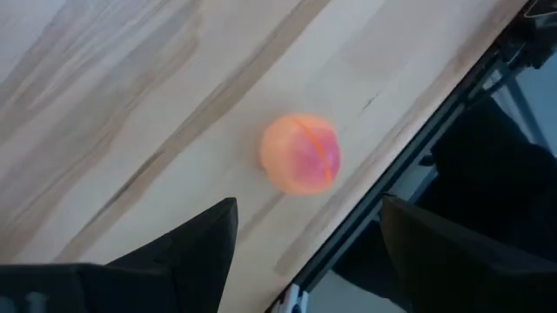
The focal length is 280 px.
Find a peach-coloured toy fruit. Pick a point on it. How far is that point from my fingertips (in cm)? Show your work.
Where the fingertips would meet: at (307, 209), depth ≈ 11.0 cm
Peach-coloured toy fruit: at (298, 149), depth ≈ 17.2 cm
Ahead = object depth - fingertip depth = 17.2 - 11.0 = 6.2 cm
Right of the fingertips ≈ 0.1 cm
Down from the fingertips ≈ -2.6 cm
Distance = √(ahead² + right² + down²) = √(6.2² + 0.1² + (-2.6)²) = 6.7 cm
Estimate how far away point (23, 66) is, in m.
0.151
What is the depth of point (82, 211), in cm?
17.4
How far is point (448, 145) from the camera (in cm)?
24.8
